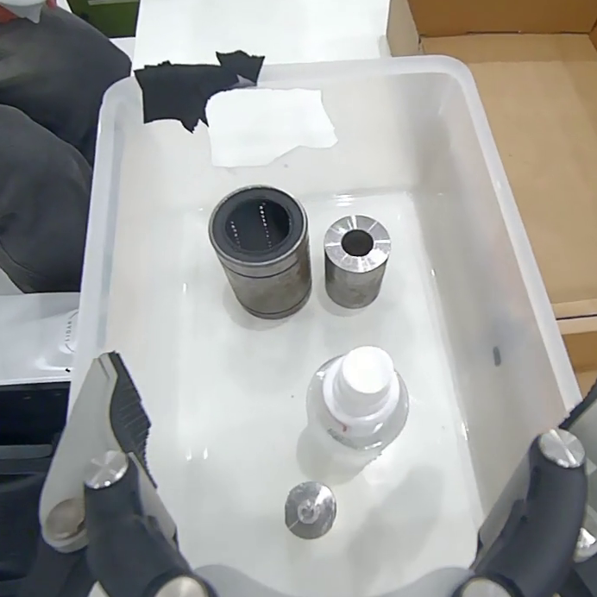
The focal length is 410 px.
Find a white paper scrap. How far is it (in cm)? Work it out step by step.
Position in the image: (267, 126)
Opposite edges: (210, 138), (323, 106)
Apparent size = sqrt((323 - 210)^2 + (138 - 106)^2) = 117 px
Physical size: about 7.2 cm
Depth = focal length * physical size / apparent size = 410 * 7.2 / 117 = 25.2 cm
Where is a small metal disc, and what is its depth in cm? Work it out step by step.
Position in the image: (311, 510)
Opposite edges: (311, 481), (311, 539)
Apparent size = 539 - 481 = 58 px
Physical size: about 2.5 cm
Depth = focal length * physical size / apparent size = 410 * 2.5 / 58 = 17.7 cm
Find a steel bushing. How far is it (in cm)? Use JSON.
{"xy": [357, 259], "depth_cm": 23.2}
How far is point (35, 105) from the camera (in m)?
0.547
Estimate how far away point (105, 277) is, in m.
0.175
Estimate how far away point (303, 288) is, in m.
0.254
